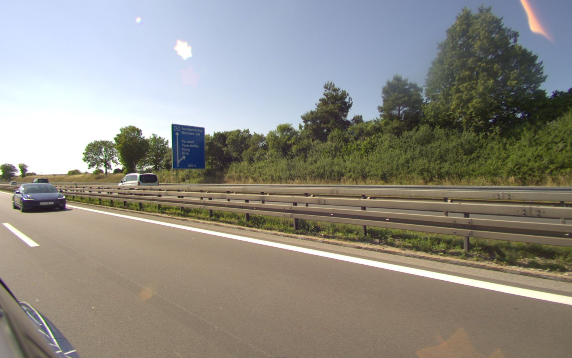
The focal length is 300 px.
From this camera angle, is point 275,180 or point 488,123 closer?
point 488,123

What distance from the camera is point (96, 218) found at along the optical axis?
39.7 ft

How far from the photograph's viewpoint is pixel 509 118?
24659 mm

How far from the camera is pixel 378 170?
24.9 meters

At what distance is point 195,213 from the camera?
11582 millimetres

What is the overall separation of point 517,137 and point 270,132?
2328 cm

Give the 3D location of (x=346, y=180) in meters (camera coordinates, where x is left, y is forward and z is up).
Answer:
(-5.69, 26.15, -0.21)

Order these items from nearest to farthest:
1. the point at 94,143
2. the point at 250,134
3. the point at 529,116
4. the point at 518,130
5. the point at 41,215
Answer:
1. the point at 41,215
2. the point at 518,130
3. the point at 529,116
4. the point at 250,134
5. the point at 94,143

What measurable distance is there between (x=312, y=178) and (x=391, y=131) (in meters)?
8.25

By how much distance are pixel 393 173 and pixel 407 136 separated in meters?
4.52

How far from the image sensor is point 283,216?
7.92 metres

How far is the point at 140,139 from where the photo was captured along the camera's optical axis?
58.8 m

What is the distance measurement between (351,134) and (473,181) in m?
13.8

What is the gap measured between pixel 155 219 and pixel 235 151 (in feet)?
106

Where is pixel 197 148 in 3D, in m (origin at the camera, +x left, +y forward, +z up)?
(12.22, 43.00, 4.15)

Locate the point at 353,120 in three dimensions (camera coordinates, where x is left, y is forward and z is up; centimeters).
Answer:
(-834, 3450, 650)

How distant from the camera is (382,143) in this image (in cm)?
2756

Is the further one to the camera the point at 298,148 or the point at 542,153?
the point at 298,148

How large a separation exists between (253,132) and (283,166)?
48.3 feet

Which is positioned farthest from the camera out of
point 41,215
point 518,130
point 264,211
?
point 518,130

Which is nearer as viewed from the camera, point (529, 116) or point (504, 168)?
point (504, 168)

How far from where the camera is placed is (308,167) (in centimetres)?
2976

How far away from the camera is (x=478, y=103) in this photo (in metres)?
21.7
